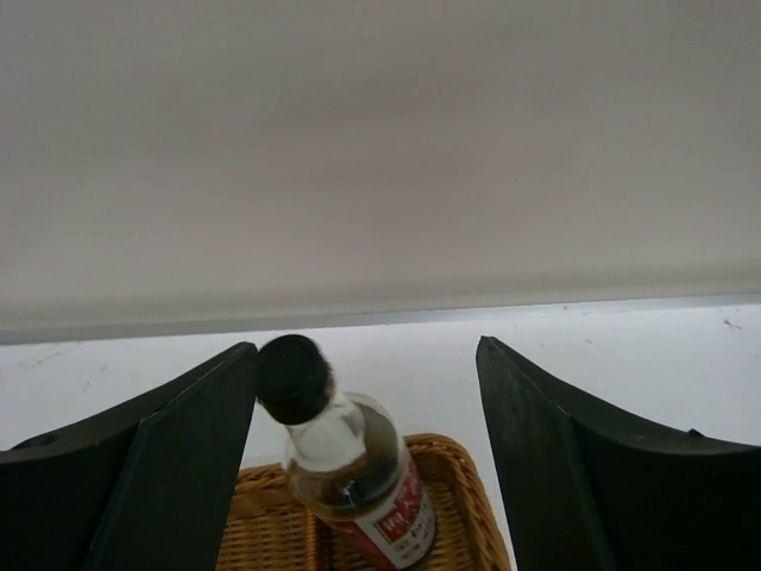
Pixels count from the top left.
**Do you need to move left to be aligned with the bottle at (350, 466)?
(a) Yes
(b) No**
(a) Yes

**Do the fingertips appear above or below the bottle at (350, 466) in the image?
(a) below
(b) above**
(b) above

